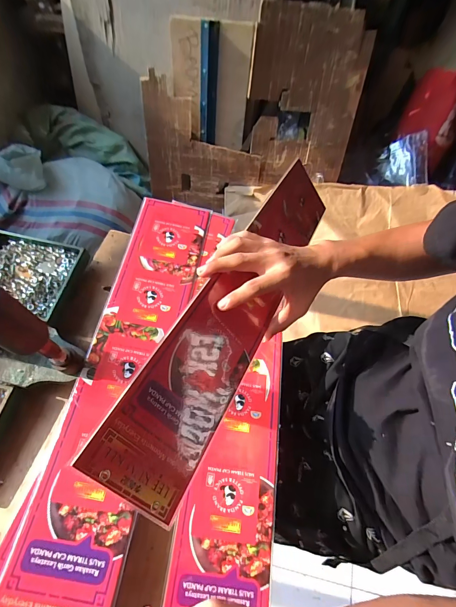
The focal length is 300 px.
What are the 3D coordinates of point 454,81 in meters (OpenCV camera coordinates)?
(0.978, -0.951, 1.436)

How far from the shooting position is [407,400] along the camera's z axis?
37.3 cm

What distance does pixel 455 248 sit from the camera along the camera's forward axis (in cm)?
38.9

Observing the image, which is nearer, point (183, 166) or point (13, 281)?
point (13, 281)

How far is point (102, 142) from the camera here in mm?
1428

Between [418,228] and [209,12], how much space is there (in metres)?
1.133

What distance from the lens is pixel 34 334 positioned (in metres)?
0.274

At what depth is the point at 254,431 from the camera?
375mm

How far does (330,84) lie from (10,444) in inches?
60.38

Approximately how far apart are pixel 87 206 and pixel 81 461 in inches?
43.00

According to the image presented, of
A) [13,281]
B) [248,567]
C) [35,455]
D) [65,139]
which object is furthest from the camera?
[65,139]

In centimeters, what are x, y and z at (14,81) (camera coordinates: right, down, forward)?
(-89.3, -91.1, 131.0)

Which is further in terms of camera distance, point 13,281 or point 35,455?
point 13,281

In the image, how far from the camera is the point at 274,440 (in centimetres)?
37.1

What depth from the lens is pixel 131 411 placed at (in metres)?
0.253

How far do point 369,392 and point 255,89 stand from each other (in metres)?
1.233

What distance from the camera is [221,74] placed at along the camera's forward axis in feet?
4.123

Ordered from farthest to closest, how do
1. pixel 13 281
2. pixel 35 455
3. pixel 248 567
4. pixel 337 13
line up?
pixel 337 13
pixel 13 281
pixel 35 455
pixel 248 567

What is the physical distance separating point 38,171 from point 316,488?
1.276 metres

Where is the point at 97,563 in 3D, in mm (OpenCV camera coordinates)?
(-131, 261, 270)

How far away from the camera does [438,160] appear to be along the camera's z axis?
156.3cm

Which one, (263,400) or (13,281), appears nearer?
(263,400)

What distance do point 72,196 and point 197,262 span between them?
2.886 feet
